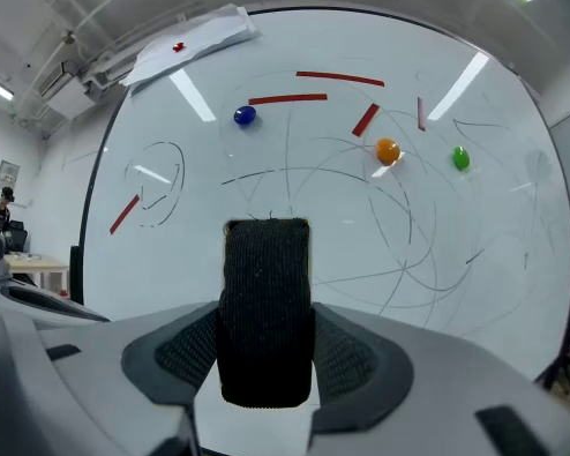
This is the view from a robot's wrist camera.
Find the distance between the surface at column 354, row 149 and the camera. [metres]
0.184 metres
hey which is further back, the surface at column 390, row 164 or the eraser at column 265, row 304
the surface at column 390, row 164
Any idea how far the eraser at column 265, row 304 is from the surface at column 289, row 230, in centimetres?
4.1 centimetres
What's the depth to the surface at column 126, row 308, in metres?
0.179 metres
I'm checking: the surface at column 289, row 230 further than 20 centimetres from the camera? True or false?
false
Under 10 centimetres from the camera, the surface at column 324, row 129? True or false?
false
